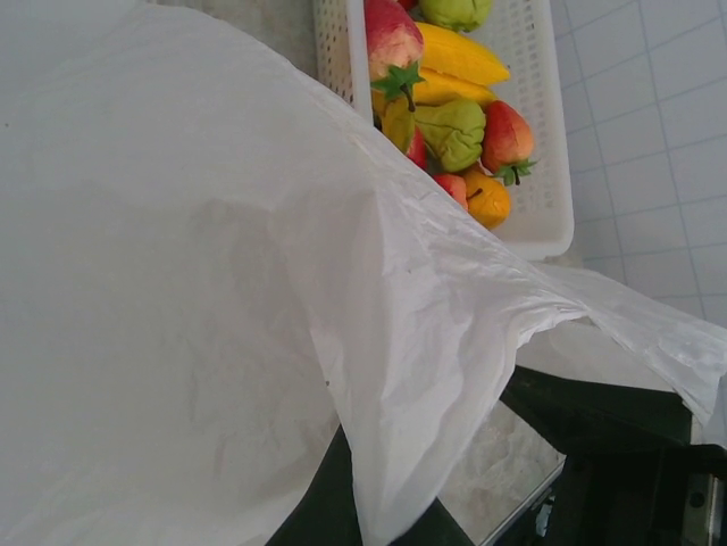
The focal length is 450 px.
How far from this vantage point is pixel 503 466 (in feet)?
1.657

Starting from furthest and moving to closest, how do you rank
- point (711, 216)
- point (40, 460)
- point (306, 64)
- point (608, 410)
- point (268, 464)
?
point (711, 216)
point (306, 64)
point (268, 464)
point (40, 460)
point (608, 410)

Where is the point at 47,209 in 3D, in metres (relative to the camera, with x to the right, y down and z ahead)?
(-0.187, -0.039, 0.262)

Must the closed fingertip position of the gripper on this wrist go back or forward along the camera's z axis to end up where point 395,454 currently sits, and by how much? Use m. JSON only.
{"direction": "back", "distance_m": 0.025}

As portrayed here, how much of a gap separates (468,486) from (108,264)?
0.402 m

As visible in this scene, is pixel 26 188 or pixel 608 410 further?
pixel 26 188

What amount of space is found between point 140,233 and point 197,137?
0.233 ft

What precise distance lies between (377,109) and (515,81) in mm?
218

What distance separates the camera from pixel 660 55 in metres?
0.605

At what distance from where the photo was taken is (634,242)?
26.86 inches

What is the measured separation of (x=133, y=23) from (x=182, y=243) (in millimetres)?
155

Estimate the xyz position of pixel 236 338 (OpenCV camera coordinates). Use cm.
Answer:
(-8.5, 4.3, 30.0)

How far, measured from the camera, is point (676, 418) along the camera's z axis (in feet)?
0.529

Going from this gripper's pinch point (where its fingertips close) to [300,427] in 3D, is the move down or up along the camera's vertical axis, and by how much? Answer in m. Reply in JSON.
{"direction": "down", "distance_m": 0.071}

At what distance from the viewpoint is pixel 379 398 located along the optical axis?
3.34 inches

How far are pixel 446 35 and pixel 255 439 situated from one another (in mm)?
373

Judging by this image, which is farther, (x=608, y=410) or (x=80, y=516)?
(x=80, y=516)

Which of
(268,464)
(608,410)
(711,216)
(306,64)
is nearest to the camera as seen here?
(608,410)

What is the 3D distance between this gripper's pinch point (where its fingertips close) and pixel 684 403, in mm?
135

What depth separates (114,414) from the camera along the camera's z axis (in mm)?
267

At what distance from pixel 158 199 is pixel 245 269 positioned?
0.070 meters

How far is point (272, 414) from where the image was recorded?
305mm

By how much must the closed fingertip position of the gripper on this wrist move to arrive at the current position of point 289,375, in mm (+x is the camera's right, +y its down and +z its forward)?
(-52, 37, 213)

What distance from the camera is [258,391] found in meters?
0.305

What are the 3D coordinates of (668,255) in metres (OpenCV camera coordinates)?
(0.453, -0.029, 0.651)

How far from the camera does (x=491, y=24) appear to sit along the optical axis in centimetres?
48.5
